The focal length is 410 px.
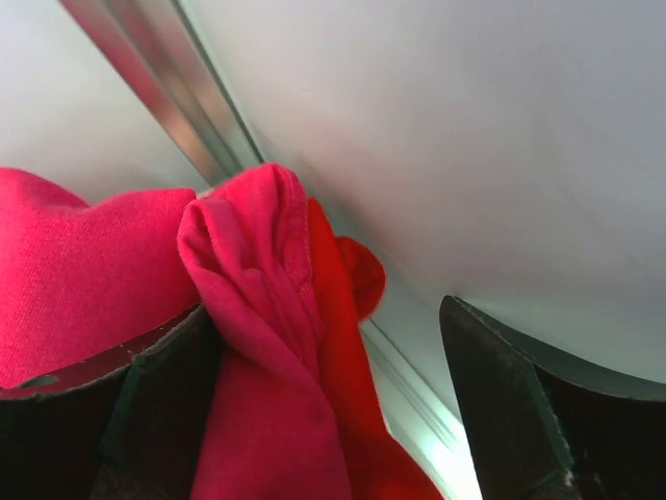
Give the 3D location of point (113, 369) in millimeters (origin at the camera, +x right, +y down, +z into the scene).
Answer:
(-45, 23, 82)

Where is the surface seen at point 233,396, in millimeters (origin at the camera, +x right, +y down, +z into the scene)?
(-28, 39, 111)

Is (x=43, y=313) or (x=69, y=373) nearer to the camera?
(x=69, y=373)

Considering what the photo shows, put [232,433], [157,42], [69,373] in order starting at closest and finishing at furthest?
[69,373] < [232,433] < [157,42]

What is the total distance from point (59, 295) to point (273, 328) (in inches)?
2.35

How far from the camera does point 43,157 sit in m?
0.170

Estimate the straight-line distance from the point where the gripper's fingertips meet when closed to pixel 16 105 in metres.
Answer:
0.143

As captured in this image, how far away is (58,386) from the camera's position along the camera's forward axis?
0.071 m

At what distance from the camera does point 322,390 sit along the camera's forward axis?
11.2cm

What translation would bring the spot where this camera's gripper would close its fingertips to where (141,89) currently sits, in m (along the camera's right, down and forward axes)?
(-0.081, -0.089, 0.021)

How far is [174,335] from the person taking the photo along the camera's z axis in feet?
0.346

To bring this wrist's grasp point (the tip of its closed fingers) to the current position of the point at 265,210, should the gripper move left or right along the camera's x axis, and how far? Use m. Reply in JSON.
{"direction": "left", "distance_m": 0.019}

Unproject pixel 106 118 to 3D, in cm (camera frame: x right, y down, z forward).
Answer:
(-10.1, -5.9, 17.6)

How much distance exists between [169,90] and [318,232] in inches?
4.06

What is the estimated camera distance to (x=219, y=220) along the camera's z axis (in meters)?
0.111

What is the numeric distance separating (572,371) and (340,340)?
6.1cm

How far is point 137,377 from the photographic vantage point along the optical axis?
0.278ft

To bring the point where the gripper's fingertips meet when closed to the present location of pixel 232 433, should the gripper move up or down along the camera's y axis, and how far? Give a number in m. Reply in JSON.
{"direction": "down", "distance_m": 0.027}

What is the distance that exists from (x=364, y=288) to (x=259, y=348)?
0.151 feet

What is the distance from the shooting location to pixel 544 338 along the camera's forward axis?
10.9 cm

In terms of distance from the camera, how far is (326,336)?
122 millimetres

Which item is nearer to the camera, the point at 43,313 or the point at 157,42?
the point at 43,313

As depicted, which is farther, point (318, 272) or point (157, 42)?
point (157, 42)

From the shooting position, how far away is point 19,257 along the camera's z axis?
112 millimetres

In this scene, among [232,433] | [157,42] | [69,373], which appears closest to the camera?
[69,373]

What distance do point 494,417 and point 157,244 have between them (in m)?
0.105

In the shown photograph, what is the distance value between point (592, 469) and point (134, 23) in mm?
186
